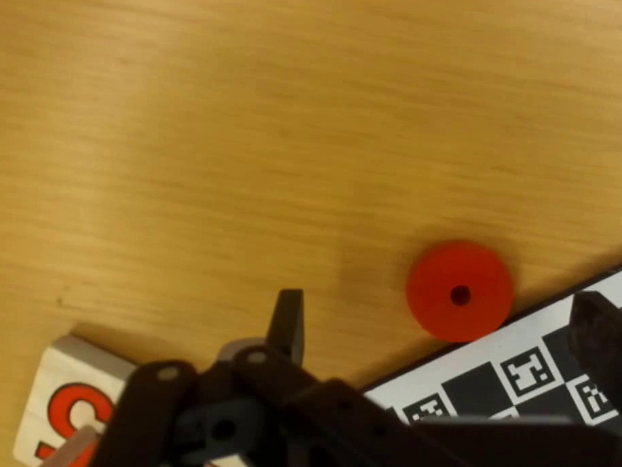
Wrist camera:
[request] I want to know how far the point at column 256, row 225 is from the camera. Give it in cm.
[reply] Somewhere near 18.1 cm.
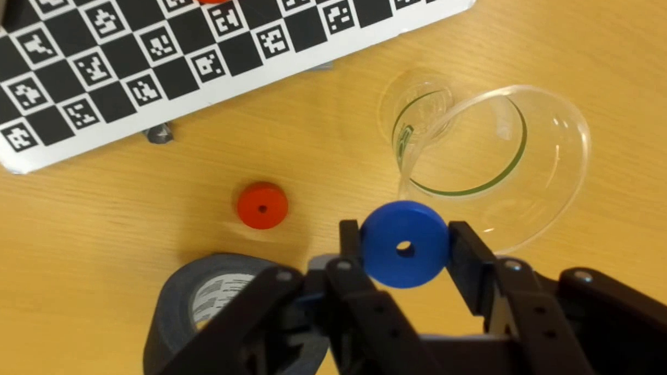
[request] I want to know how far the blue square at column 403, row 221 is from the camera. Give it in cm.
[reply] Somewhere near 16.1 cm.
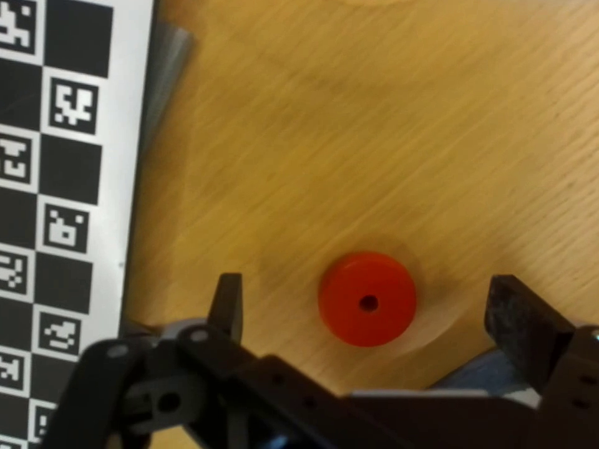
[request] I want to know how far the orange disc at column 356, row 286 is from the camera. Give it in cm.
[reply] Somewhere near 17.0 cm.
